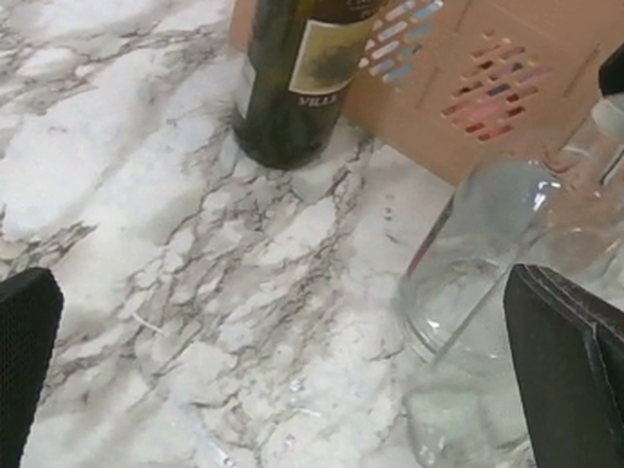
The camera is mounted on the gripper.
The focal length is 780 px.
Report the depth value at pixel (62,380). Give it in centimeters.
44.6 cm

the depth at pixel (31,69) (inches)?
22.1 in

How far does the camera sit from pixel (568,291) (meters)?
0.126 m

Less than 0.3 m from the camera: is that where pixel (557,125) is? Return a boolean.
false

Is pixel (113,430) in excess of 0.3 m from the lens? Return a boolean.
true

